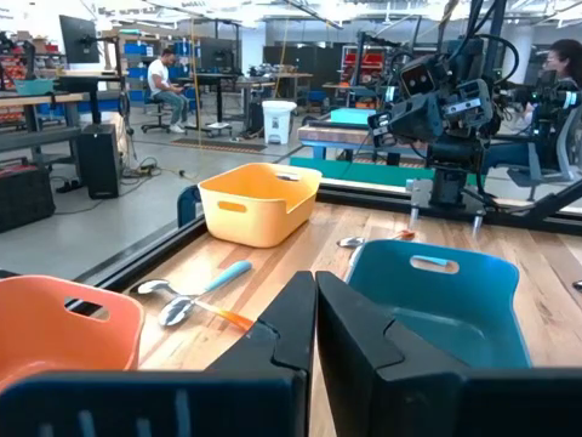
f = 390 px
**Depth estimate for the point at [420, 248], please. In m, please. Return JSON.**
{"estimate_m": 0.43}

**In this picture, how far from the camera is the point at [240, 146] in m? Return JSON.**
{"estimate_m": 5.37}

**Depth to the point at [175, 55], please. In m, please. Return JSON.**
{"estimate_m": 5.25}

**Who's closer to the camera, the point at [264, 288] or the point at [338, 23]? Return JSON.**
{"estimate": "point at [264, 288]"}

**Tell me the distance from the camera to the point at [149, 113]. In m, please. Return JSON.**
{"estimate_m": 5.79}

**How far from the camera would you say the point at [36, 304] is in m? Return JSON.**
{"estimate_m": 0.31}

